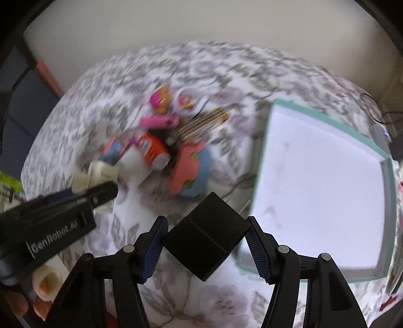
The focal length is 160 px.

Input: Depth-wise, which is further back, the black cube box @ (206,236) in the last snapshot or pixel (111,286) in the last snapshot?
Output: pixel (111,286) in the last snapshot
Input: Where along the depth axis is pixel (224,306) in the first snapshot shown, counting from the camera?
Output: 0.132 metres
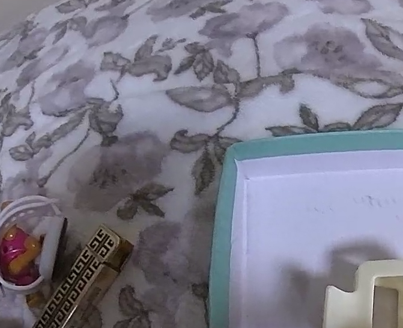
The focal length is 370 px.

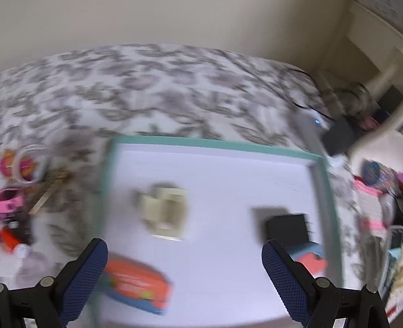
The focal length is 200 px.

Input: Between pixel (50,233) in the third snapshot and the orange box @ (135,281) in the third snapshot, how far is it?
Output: 0.126 metres
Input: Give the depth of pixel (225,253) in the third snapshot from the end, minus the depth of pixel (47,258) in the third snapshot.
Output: -0.073 metres
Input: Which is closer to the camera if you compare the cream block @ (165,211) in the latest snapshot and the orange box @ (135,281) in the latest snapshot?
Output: the orange box
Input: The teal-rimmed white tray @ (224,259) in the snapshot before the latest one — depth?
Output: 0.157 metres
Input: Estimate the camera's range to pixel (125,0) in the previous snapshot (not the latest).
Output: 0.369 metres
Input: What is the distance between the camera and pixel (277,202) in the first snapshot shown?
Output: 0.169 metres
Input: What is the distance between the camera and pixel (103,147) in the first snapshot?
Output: 0.240 metres
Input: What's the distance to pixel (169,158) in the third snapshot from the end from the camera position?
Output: 0.176 metres
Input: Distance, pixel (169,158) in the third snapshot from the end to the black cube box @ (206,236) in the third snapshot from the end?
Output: 0.111 metres
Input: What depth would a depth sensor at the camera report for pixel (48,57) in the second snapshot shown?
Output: 0.359 metres
